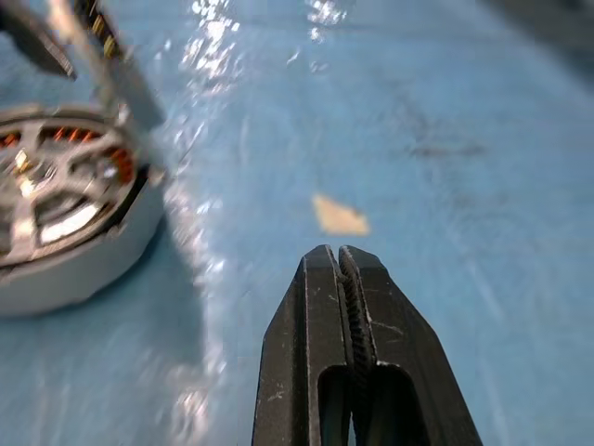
Where in the image do you see the small scrap, and how far from the camera (in cm)?
(340, 216), 18cm
Roughly how far is the point at (78, 301) from the point at (45, 202) in the actual scene?
4cm.
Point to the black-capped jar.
There isn't a black-capped jar in this view.
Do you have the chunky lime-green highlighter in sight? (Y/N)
N.
